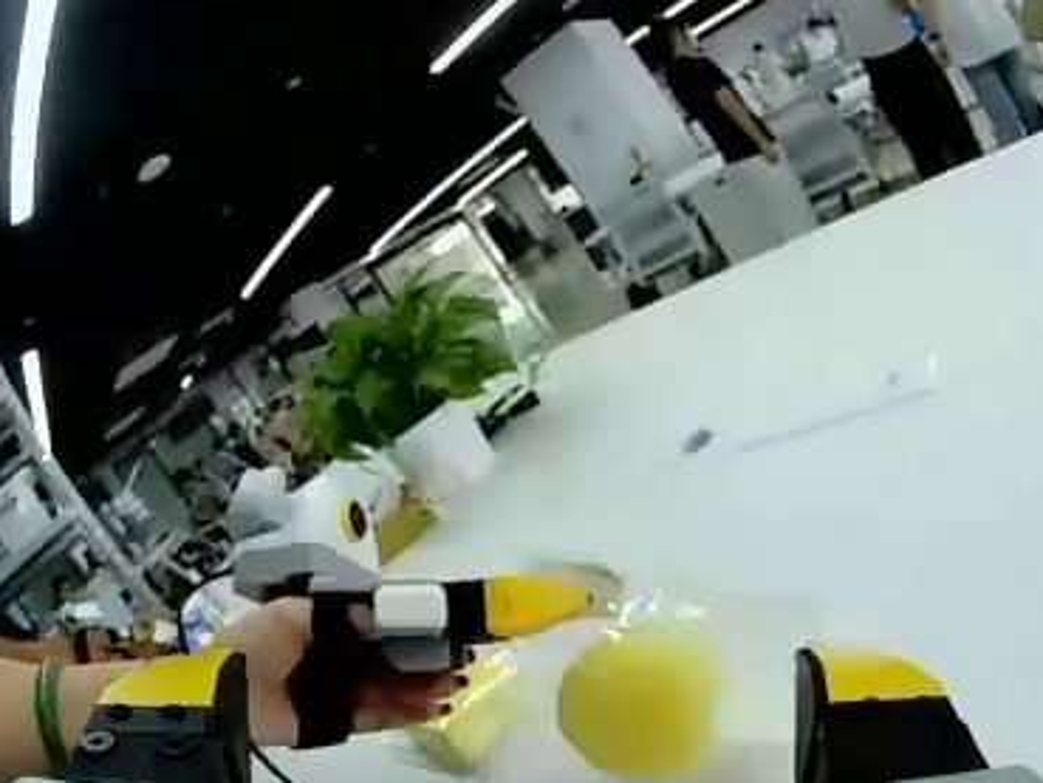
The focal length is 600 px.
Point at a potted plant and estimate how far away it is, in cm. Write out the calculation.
Position in the image: (399, 371)
Endpoints: (386, 450), (450, 275)
Span in the image = √((450 − 386)² + (450 − 275)²) = 186 px
Physical span ≈ 28.5 cm
Depth = focal length × physical span / span in the image = 600 × 28.5 / 186 = 91.9 cm
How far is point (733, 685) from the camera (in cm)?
30.1
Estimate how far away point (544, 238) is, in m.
5.336
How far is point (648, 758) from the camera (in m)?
0.228
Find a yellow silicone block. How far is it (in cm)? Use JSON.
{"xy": [640, 696], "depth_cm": 23.0}
